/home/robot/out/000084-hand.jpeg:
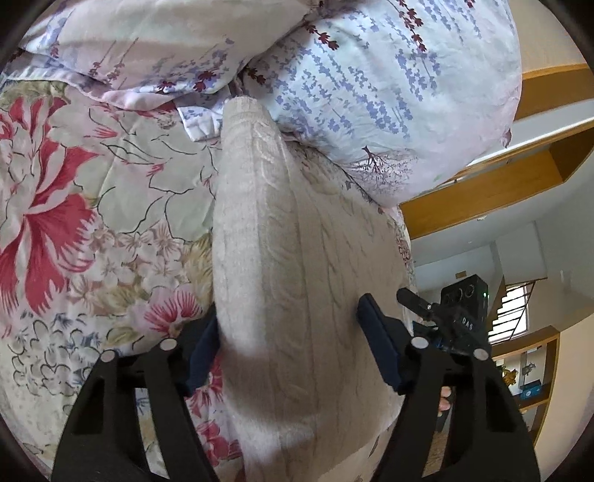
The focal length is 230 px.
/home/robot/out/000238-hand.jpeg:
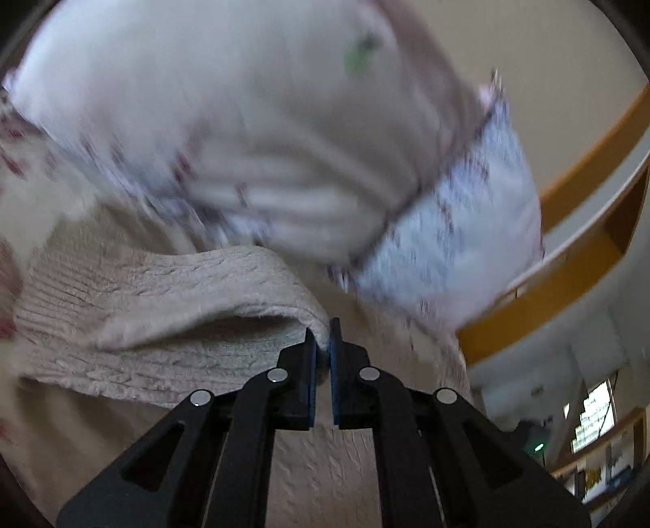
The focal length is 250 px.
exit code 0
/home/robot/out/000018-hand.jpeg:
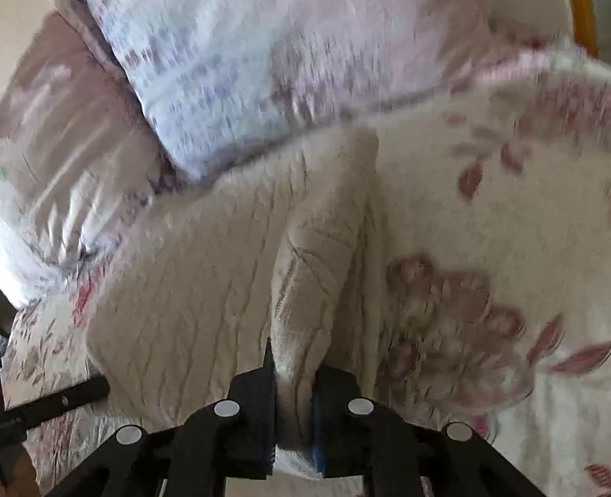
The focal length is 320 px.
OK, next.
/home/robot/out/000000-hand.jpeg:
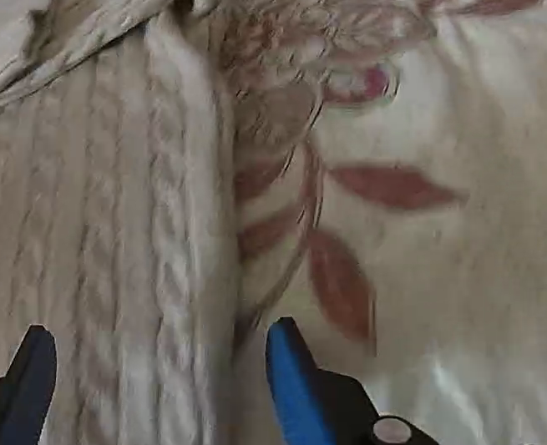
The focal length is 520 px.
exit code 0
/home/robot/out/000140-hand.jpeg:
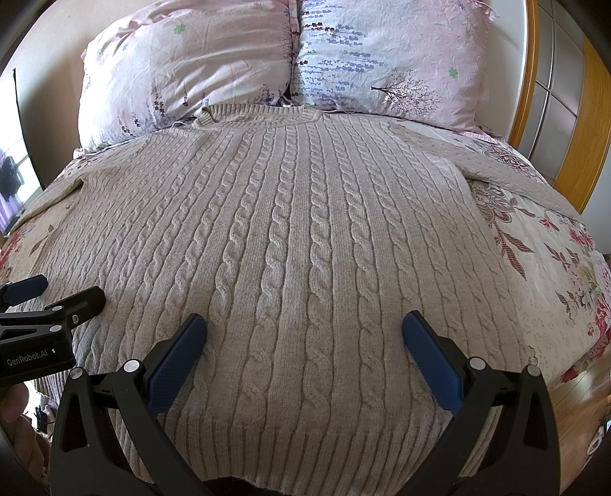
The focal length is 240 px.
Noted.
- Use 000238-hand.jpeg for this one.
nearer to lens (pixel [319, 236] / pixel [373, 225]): pixel [319, 236]
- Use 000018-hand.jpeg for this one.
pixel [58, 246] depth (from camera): 0.368m
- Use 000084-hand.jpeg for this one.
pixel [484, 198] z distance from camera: 1.192m
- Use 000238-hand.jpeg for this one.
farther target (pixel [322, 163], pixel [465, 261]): pixel [465, 261]
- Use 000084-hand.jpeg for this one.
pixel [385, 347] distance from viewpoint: 0.083m
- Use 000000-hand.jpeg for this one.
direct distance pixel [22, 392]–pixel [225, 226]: 0.072m
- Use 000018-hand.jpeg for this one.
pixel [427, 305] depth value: 0.164m
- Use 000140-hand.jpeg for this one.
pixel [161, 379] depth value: 0.061m
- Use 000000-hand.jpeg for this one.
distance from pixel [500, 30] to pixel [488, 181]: 0.065m
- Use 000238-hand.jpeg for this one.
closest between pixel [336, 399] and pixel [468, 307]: pixel [336, 399]
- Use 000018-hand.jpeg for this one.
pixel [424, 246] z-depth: 0.189m
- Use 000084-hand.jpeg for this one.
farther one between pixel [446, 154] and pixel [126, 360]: pixel [446, 154]
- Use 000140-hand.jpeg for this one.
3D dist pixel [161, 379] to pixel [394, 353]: 0.104m
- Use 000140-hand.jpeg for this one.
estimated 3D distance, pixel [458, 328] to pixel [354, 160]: 0.192m
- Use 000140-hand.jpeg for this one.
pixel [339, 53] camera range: 0.308m
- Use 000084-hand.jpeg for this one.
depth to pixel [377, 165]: 0.282m
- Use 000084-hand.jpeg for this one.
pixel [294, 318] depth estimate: 0.093m
